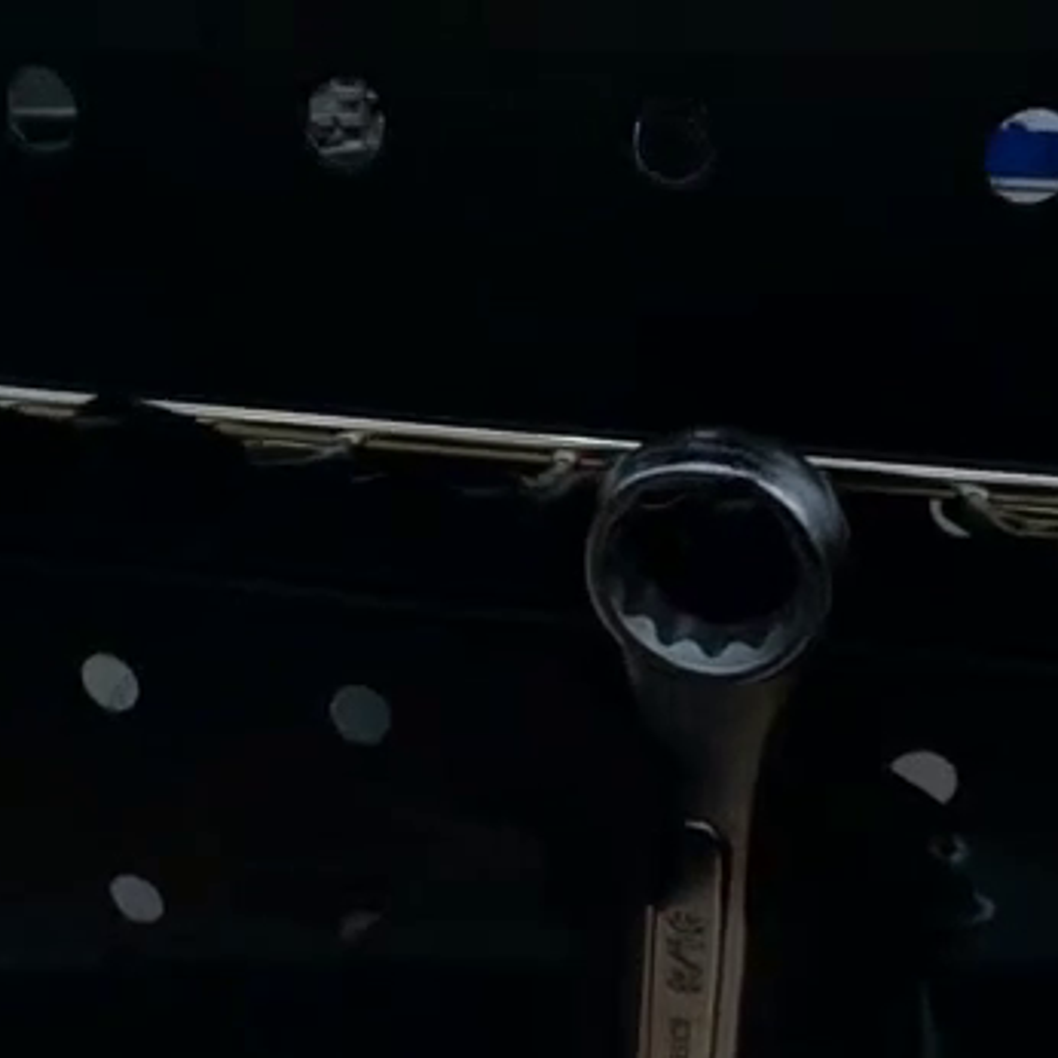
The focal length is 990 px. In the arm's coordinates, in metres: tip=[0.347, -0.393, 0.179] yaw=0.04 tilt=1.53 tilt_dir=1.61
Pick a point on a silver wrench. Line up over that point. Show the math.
Silver wrench: pixel (701, 662)
Spot straight below the gripper: (688, 723)
Error right in the image ≈ 0.000 m
Error up in the image ≈ -0.010 m (measured in the arm's xy plane; from this camera angle, the point appears above the landing spot)
Image right, in the arm's axes = (cos(yaw), sin(yaw)) = (cos(0.04), sin(0.04)) = (0.999, 0.040)
Image up, in the arm's axes = (-sin(yaw), cos(yaw)) = (-0.040, 0.999)
Move = error right × image right + error up × image up = 0.000 × (0.999, 0.040) + (-0.010) × (-0.040, 0.999) = (0.000, -0.010) m
Goal = tip + move = (0.347, -0.393) + (0.000, -0.010) = (0.347, -0.403) m
Distance to move = √(0.000² + (-0.010)²) = 0.010 m
Lined up before moving (within 0.02 m)? 0.010 < 0.02, so yes
